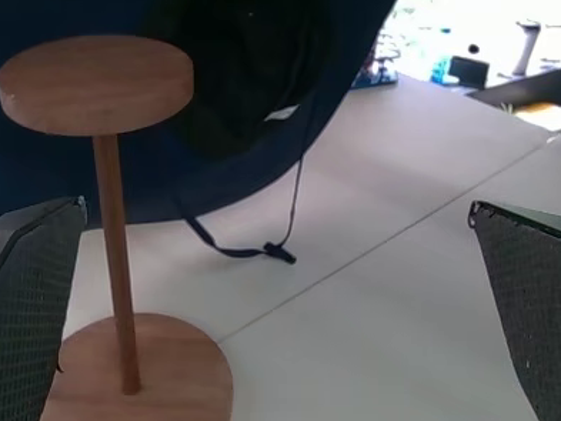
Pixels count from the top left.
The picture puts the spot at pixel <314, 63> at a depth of 39 cm.
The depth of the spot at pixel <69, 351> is 40 cm.
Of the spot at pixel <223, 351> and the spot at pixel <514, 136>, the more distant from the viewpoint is the spot at pixel <514, 136>.
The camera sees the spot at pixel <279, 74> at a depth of 38 cm.
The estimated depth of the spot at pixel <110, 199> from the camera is 27 cm.
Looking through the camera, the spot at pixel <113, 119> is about 23 cm away.
